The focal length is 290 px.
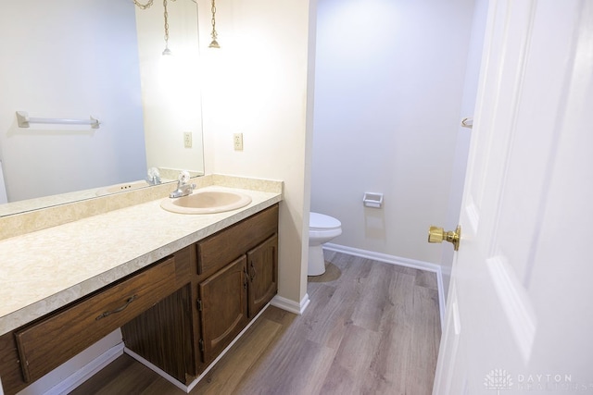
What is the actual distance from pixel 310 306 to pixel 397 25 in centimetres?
226

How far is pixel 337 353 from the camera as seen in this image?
159cm

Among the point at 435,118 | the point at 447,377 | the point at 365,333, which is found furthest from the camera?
the point at 435,118

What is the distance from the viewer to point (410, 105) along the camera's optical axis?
2326mm

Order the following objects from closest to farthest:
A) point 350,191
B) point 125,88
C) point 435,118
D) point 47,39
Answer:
point 47,39
point 125,88
point 435,118
point 350,191

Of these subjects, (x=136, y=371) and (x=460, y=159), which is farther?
(x=460, y=159)

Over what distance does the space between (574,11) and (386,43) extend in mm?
2372

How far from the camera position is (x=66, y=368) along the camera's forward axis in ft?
4.33

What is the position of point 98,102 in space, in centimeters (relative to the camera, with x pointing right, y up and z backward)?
(-91, 44, -131)

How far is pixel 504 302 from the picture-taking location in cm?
37

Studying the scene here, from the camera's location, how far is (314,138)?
2.74 metres

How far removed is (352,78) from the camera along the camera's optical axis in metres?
2.48

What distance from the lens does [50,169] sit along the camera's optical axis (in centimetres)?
118

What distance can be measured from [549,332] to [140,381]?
1.70m

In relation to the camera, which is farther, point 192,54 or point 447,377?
point 192,54

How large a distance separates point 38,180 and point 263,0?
1441mm

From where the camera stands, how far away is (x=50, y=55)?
112cm

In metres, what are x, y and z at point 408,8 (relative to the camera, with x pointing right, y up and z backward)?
(0.86, 1.46, -2.21)

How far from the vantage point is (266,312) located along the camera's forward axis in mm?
1939

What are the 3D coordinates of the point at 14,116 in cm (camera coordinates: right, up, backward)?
(-104, 30, -105)

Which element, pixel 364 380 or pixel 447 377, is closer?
pixel 447 377

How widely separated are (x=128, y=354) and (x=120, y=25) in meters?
1.69

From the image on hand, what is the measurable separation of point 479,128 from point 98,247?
123 centimetres
